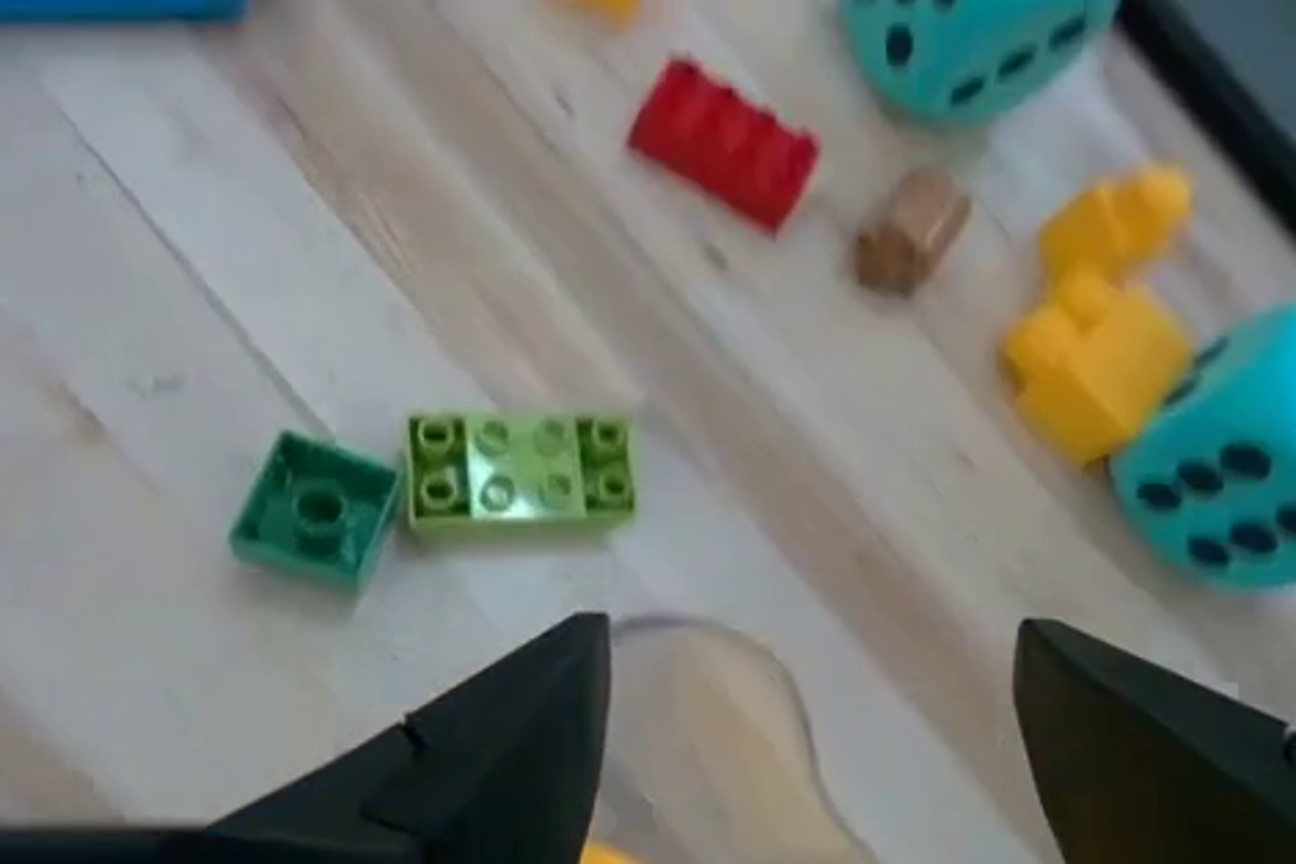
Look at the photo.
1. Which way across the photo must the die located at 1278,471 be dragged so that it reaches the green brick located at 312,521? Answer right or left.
left
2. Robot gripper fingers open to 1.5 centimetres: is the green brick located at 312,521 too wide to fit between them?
yes
